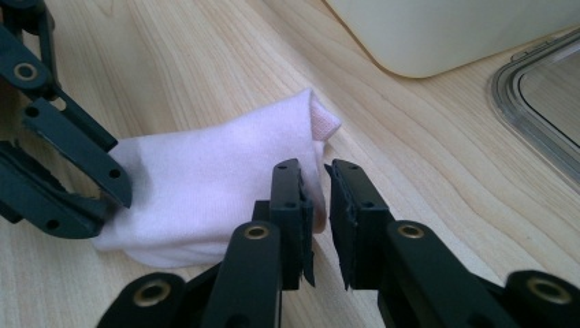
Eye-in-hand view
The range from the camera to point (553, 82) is 0.167 m.
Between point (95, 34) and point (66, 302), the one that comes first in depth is point (66, 302).
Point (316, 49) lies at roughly 0.177 m from the camera.
